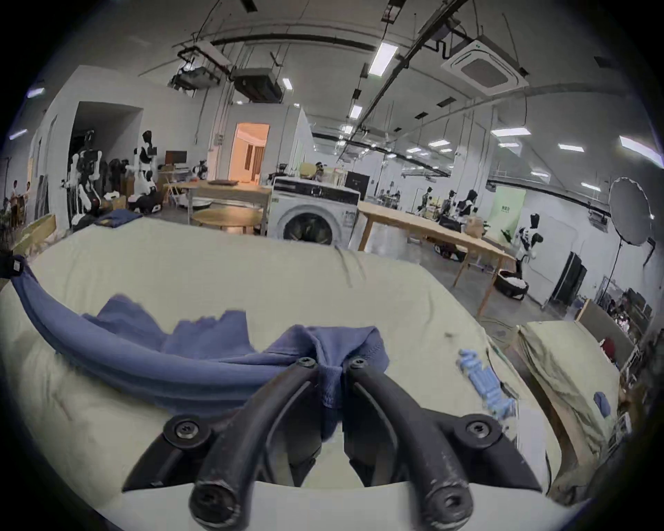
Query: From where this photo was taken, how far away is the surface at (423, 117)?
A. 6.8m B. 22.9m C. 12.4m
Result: A
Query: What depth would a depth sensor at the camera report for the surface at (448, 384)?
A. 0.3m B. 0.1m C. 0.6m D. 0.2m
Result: A
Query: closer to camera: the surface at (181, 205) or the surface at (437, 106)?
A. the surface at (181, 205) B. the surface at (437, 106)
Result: A
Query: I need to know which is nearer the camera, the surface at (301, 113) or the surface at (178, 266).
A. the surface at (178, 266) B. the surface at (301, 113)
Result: A
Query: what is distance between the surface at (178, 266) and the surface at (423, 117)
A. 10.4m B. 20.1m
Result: A
